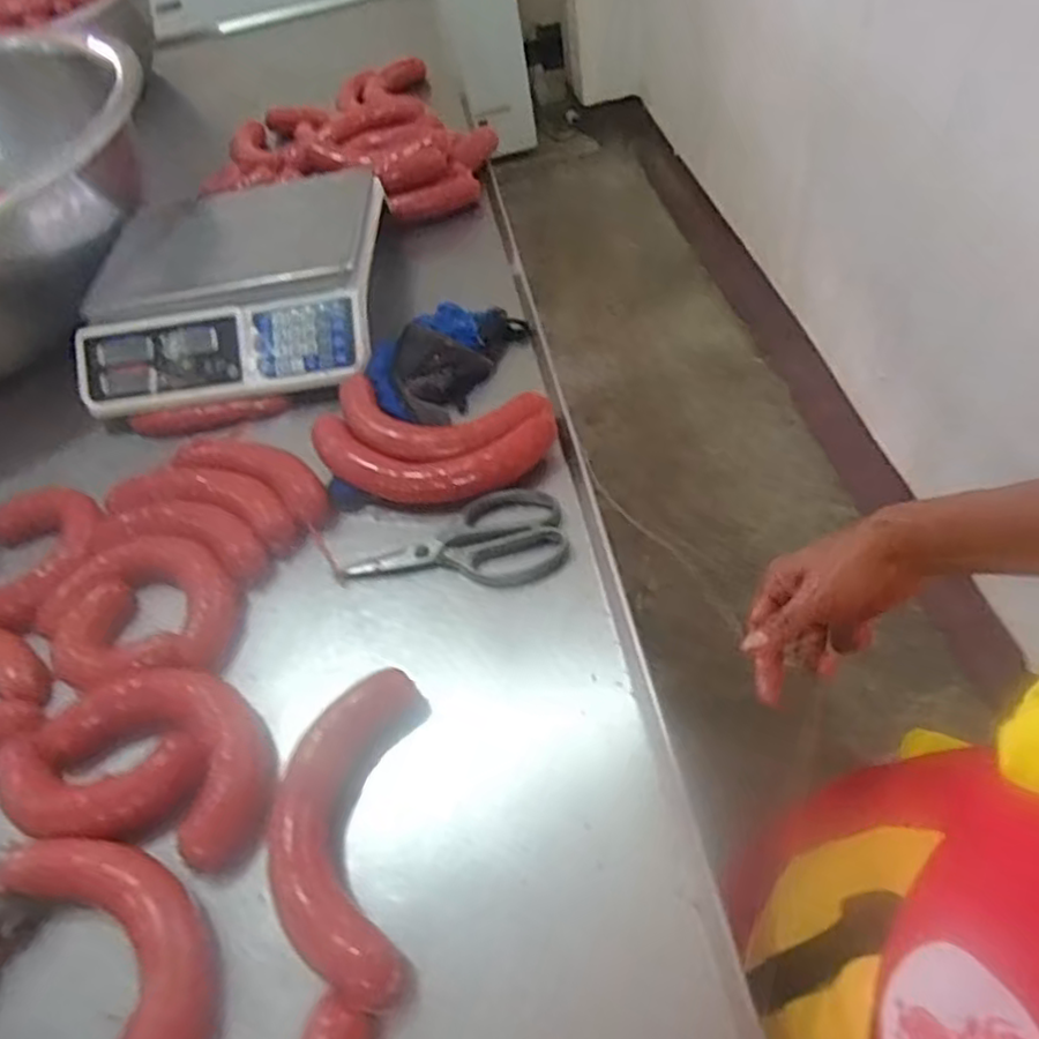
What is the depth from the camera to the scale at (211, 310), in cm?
90.0
